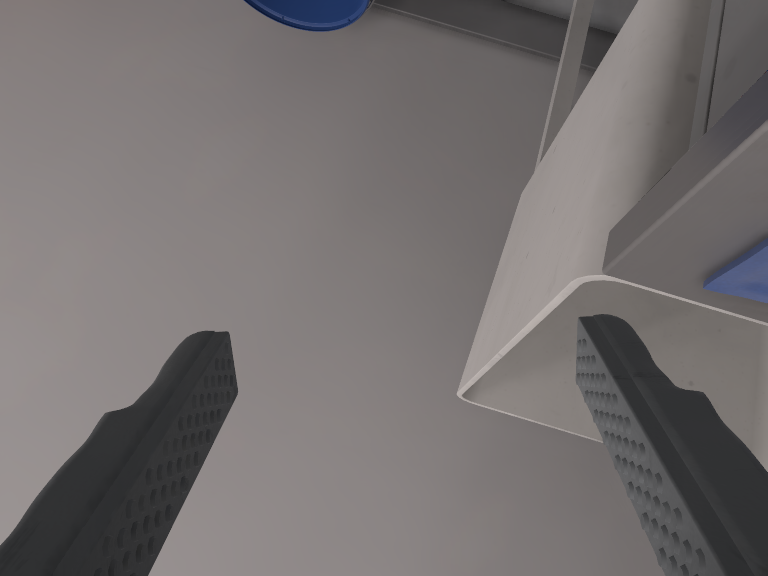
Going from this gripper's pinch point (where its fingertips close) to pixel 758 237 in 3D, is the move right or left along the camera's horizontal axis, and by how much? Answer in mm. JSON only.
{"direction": "right", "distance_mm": 171}

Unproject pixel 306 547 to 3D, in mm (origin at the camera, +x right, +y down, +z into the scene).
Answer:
(-121, 405, 1097)

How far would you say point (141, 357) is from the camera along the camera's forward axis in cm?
117.0

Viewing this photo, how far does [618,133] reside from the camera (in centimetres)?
59.6

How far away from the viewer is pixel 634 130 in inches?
23.02

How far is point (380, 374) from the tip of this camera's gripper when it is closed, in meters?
1.037

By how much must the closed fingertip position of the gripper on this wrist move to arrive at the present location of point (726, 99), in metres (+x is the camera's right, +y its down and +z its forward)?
(0.194, -0.125, 0.240)

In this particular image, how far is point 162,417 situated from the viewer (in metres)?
0.129

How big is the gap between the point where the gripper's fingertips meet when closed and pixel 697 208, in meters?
0.213

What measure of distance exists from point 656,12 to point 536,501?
2.581 ft

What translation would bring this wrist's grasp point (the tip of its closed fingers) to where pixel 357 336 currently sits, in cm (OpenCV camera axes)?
(-5.0, 6.8, 104.6)

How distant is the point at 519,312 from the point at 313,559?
1.928 feet

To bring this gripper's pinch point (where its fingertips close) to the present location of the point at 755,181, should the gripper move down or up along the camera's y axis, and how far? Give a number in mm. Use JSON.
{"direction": "up", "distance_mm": 60}

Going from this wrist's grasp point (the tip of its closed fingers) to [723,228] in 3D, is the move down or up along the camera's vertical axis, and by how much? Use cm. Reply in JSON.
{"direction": "up", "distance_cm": 4.4}

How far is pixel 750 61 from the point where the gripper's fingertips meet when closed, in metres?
0.330

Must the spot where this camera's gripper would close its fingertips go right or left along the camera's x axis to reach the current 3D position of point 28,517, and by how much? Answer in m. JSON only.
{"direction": "left", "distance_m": 0.057}

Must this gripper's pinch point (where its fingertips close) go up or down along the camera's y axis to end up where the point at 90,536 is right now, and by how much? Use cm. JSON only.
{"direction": "down", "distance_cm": 1.9}

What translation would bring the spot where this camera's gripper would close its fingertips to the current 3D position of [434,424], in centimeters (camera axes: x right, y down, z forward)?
(8.0, 21.2, 100.9)

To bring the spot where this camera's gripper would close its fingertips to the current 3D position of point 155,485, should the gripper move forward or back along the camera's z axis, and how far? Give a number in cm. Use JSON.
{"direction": "back", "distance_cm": 4.9}

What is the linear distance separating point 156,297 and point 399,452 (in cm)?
48.9
